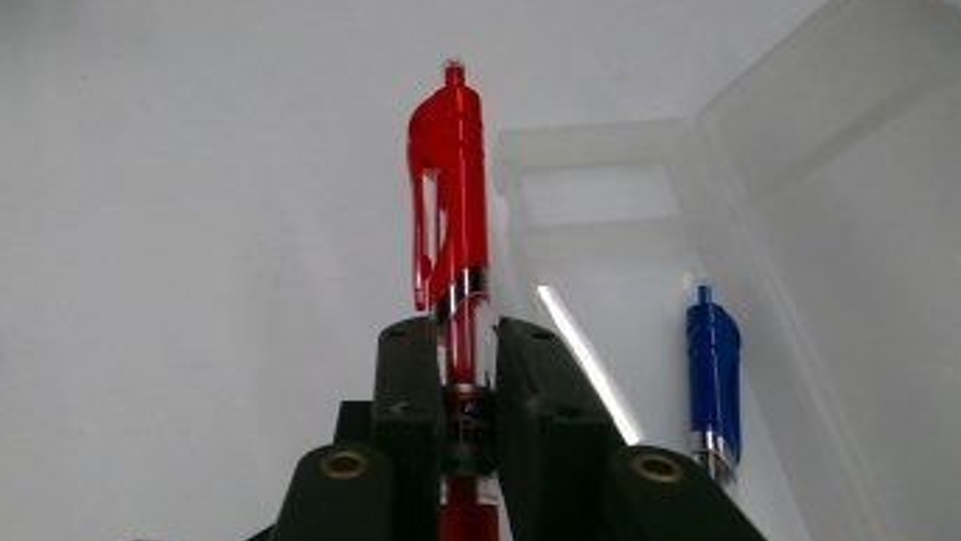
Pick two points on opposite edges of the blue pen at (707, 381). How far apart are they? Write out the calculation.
Real size ≈ 1.4 cm
Edges: (690, 382), (738, 380)
Size in the image = √((738 - 690)² + (382 - 380)²) = 48 px
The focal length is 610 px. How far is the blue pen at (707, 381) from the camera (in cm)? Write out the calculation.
Depth = focal length · real size / size in the image = 610 · 1.4 / 48 = 17.8 cm
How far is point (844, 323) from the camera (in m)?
0.17
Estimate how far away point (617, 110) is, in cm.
24.6
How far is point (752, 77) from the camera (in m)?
0.20
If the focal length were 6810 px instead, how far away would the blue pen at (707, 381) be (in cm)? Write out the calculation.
Depth = focal length · real size / size in the image = 6810 · 1.4 / 48 = 198.6 cm
